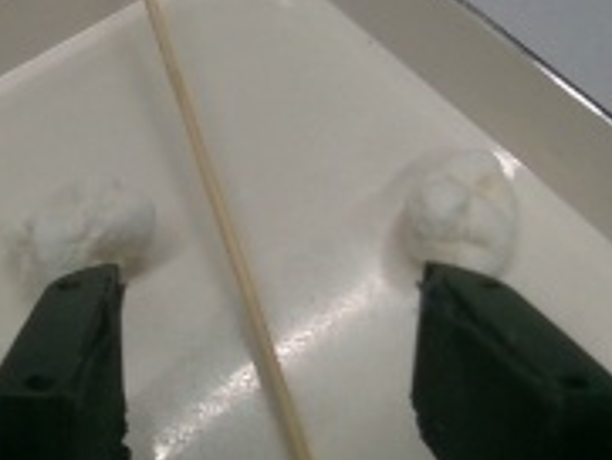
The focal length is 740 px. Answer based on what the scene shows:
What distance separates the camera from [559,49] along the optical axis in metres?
0.186

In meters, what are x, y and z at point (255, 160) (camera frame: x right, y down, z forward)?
(-0.011, -0.014, 0.156)

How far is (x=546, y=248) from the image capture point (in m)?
0.154

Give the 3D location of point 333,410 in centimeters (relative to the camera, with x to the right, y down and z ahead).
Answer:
(0.4, 3.2, 13.2)

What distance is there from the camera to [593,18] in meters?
0.193

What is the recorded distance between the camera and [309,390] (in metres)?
0.133

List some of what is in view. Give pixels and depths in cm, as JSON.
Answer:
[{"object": "skewer", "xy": [245, 289], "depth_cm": 13.9}]

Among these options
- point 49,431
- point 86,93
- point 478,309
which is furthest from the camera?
point 86,93

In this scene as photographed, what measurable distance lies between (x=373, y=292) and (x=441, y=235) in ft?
0.055

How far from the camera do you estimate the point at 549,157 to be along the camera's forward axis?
6.29 inches

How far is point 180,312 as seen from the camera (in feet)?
0.448

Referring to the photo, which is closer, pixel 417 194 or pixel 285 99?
pixel 417 194

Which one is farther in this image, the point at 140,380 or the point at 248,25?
the point at 248,25

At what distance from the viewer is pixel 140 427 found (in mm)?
125

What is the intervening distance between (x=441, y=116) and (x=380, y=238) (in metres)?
0.034

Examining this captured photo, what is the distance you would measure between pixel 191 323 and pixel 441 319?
2.36 inches

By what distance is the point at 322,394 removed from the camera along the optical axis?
0.133 m

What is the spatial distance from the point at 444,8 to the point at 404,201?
42 millimetres
